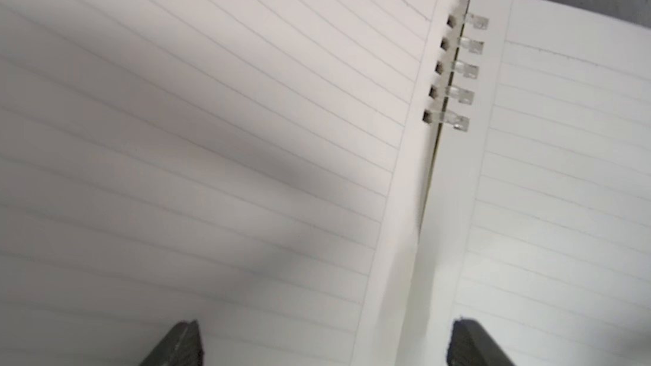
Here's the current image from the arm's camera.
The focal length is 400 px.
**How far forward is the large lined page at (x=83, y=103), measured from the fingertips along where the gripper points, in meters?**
about 0.018 meters

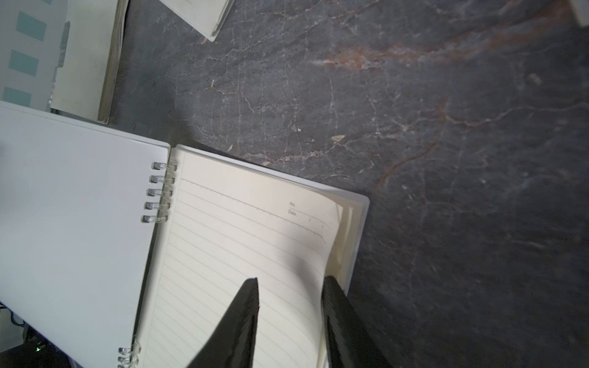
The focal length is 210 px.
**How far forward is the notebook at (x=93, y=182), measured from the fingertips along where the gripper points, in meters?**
about 0.086 meters

